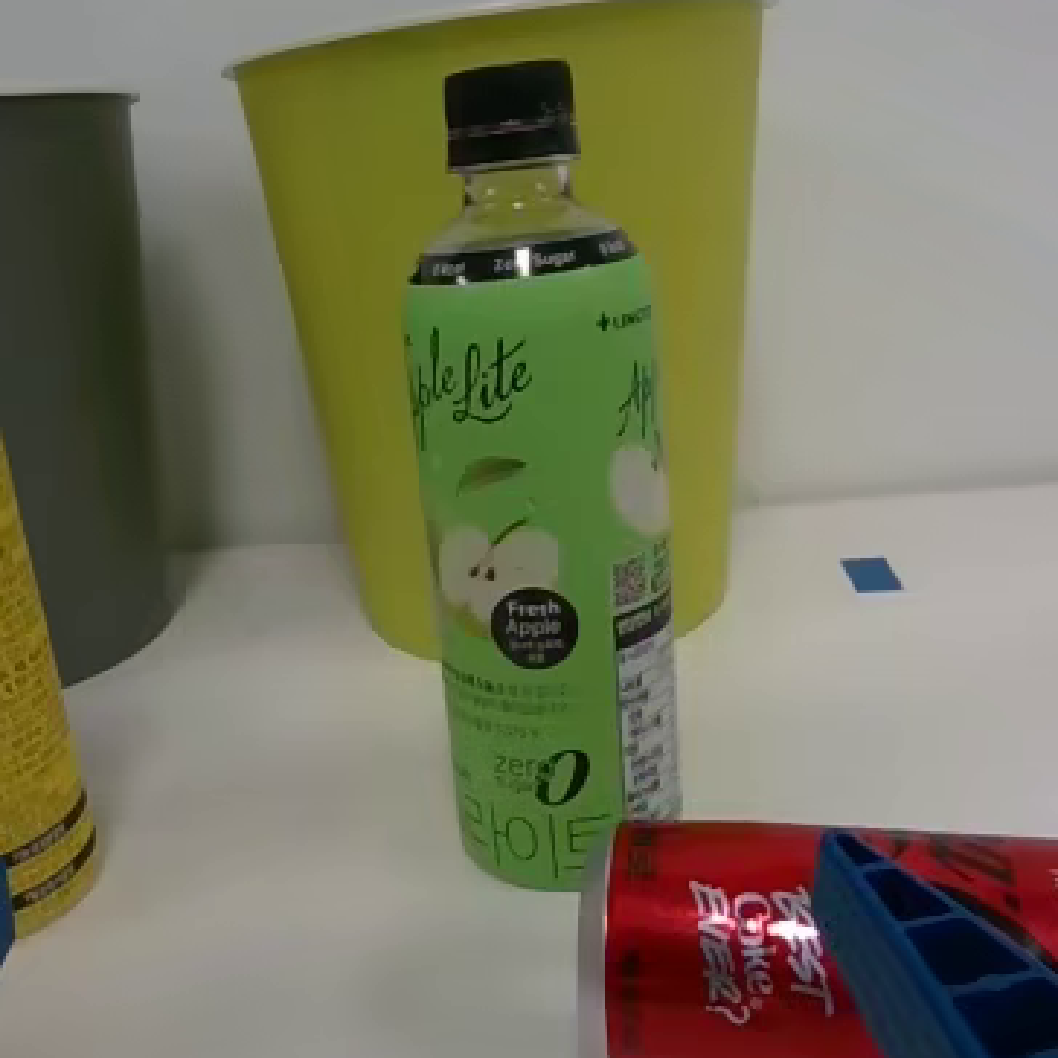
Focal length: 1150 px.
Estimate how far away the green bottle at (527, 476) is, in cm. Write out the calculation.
Real size ≈ 5.9 cm
Opposite edges: (423, 486), (663, 464)
Size in pixels = √((663 - 423)² + (486 - 464)²) = 241 px
Depth = focal length · real size / size in pixels = 1150 · 5.9 / 241 = 28.2 cm
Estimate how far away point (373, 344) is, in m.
0.409
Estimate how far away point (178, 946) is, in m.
0.306
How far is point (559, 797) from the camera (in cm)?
29.4
